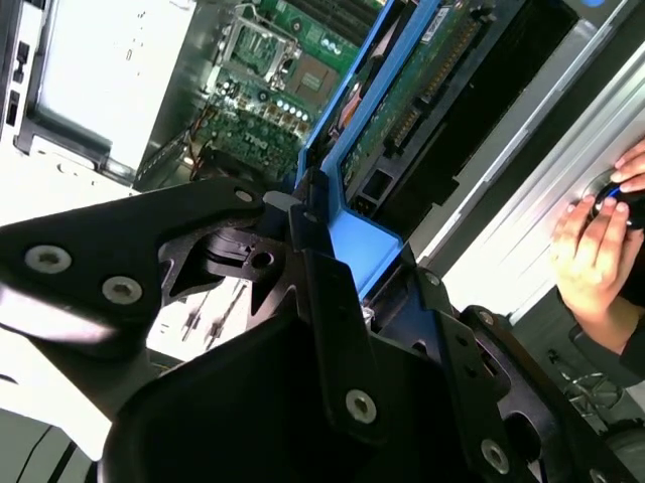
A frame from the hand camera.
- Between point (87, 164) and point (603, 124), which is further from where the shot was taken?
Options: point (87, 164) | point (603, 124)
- point (603, 124)
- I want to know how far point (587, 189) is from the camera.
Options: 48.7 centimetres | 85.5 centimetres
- 48.7 centimetres
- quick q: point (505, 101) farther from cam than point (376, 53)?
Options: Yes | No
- No
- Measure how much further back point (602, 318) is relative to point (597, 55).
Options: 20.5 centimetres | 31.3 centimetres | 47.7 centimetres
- 31.3 centimetres
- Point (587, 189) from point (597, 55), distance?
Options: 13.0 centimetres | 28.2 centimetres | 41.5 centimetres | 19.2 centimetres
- 28.2 centimetres
